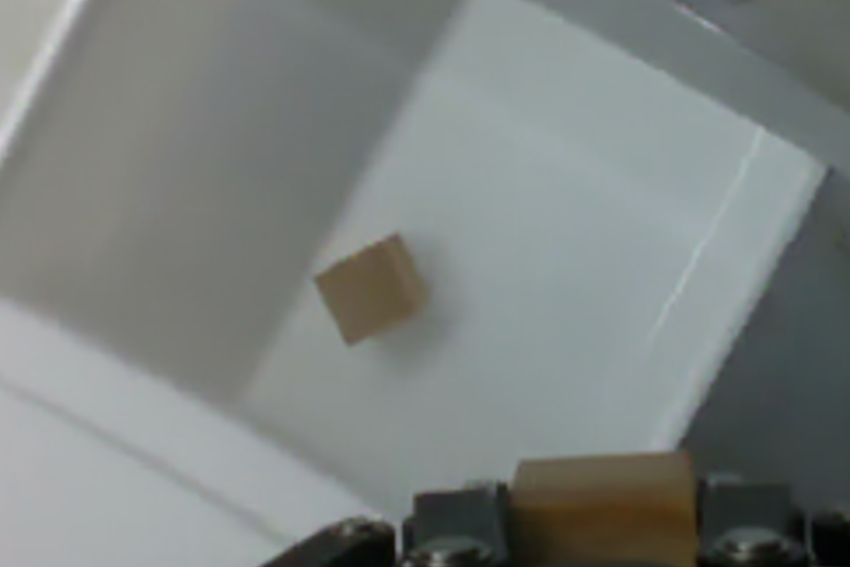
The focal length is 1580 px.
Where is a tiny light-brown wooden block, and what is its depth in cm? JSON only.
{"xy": [376, 285], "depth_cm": 39.2}
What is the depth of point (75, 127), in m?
0.35
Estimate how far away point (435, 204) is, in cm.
40.1
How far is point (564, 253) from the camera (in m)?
0.40
